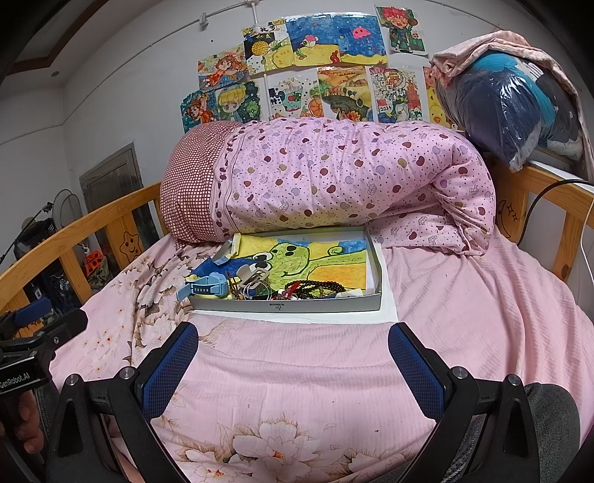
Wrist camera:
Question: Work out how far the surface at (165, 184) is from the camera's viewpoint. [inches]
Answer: 23.8 in

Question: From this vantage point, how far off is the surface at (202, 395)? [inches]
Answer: 9.2 in

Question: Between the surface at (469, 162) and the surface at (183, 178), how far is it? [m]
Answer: 0.708 m

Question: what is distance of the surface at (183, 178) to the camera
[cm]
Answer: 57.1 cm

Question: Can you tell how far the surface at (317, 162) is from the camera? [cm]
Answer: 47.3 cm

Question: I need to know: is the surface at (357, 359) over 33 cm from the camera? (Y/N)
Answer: N

